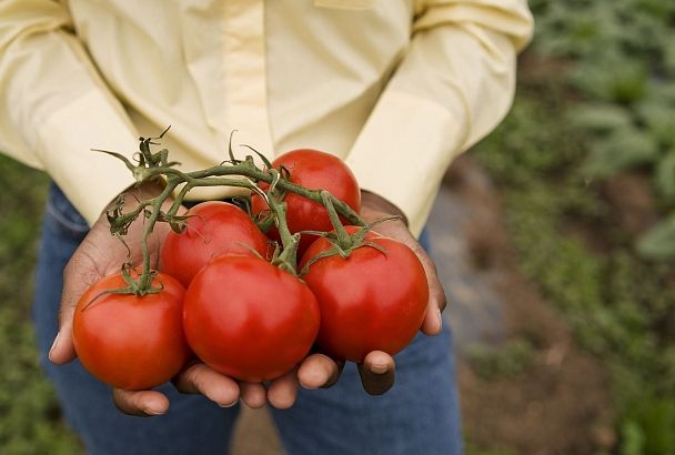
**Question:** closer one? the tomato at (249, 317) / the point at (329, 18)
**Answer:** The tomato at (249, 317).

**Question:** Which has the larger distance to the camera, the cluster of tomatoes or the point at (482, 18)?
**Answer:** The point at (482, 18).

**Question:** What depth does the camera see the tomato calyx at (343, 236) at, in inches?
**Answer:** 27.9 inches.

